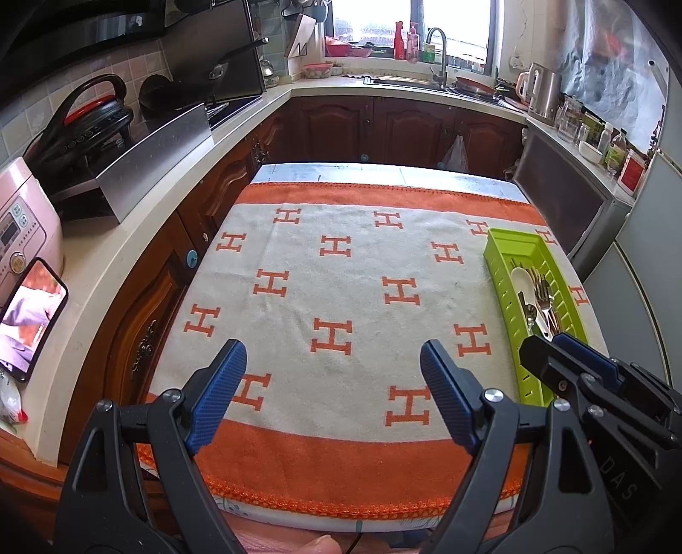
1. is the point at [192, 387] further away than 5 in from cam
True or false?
false
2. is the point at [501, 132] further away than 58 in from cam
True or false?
false
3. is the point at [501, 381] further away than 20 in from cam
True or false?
false
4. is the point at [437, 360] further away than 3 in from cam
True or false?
true
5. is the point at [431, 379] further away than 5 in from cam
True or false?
false
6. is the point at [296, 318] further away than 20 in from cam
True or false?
false
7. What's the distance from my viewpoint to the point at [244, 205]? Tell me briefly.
I'd say 19.0 in.
